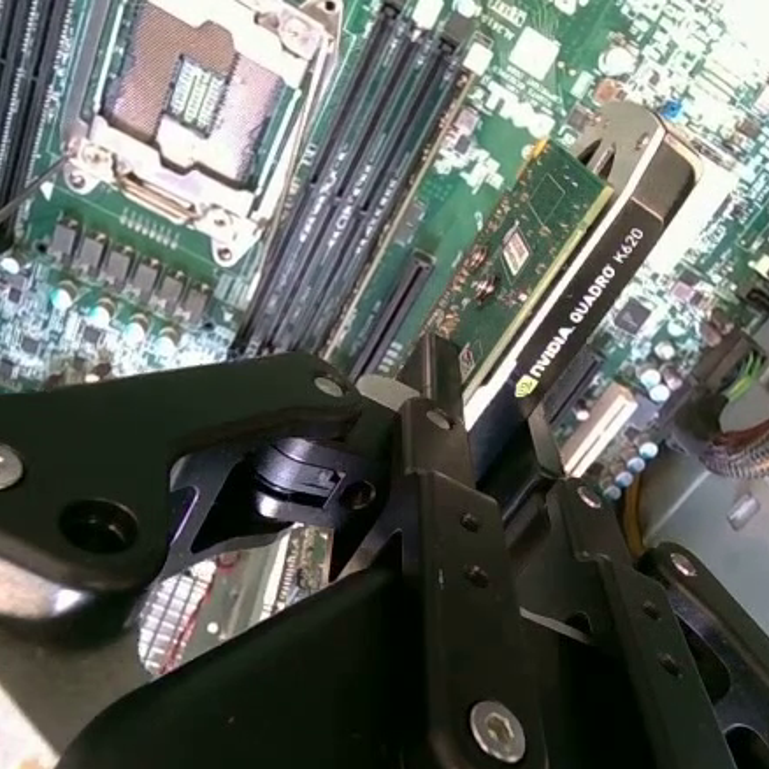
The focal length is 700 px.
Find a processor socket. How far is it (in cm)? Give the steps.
Location: (209, 88)
Edges: (103, 63), (300, 142)
Span in pixels = √((300 - 103)² + (142 - 63)²) = 212 px
Real span ≈ 6.8 cm
Depth = focal length × real span / span in pixels = 700 × 6.8 / 212 = 22.5 cm
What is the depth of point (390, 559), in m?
0.095
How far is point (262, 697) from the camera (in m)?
0.063
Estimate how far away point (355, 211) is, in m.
0.256
